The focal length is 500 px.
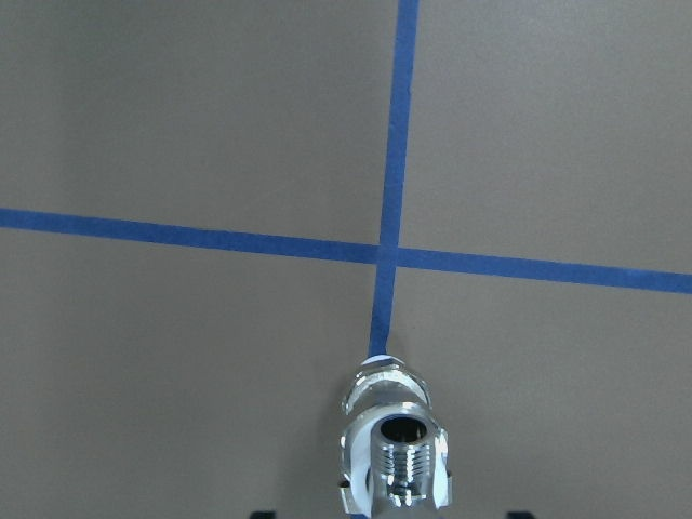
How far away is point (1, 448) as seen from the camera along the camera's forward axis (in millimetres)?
274

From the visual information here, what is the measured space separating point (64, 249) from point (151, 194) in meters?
0.056

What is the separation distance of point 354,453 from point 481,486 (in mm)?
128

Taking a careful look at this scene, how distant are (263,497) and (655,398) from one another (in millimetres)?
214

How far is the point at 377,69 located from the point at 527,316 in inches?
5.76

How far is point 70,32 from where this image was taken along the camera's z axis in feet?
0.829

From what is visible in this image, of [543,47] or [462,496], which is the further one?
[462,496]

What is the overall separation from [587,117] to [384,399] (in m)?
0.173

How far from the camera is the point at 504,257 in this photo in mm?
255

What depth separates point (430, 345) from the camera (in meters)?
0.260

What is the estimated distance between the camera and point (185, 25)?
0.250 m

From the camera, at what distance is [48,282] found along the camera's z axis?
265 millimetres

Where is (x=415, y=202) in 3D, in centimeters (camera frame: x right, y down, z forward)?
(3.5, -2.8, 25.4)

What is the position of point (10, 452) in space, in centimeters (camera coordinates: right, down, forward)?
(-18.6, 10.8, 27.4)

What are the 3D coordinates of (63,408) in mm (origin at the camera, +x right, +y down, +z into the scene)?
(-154, 82, 271)

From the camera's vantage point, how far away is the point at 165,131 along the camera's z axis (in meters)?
0.255

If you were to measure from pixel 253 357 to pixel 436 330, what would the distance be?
97 millimetres

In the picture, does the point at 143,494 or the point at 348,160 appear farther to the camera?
the point at 143,494

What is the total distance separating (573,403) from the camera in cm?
26.0

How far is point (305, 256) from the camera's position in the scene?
25.9cm
